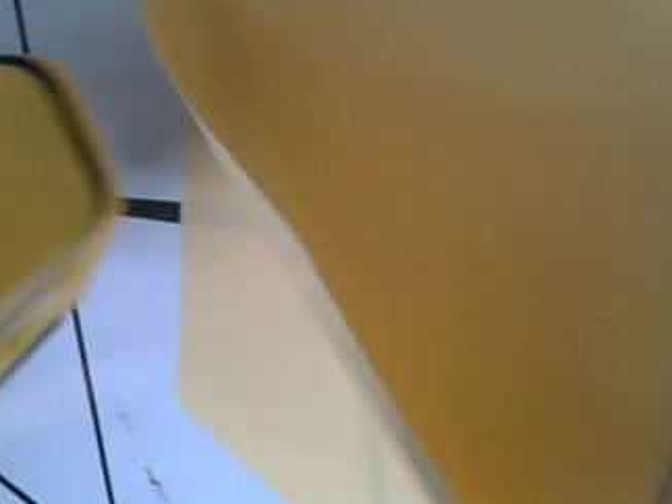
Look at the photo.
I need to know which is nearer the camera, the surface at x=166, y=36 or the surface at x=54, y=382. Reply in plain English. The surface at x=166, y=36 is closer to the camera.
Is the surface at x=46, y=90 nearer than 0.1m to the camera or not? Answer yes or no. Yes
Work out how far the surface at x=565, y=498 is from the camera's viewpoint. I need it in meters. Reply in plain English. About 0.097m from the camera.
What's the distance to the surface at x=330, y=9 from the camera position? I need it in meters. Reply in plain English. It's roughly 0.108m from the lens.
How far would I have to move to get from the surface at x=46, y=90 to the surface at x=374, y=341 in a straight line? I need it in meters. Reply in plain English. Around 0.063m.
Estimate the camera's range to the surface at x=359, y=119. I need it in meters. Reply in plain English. The depth is 0.109m.
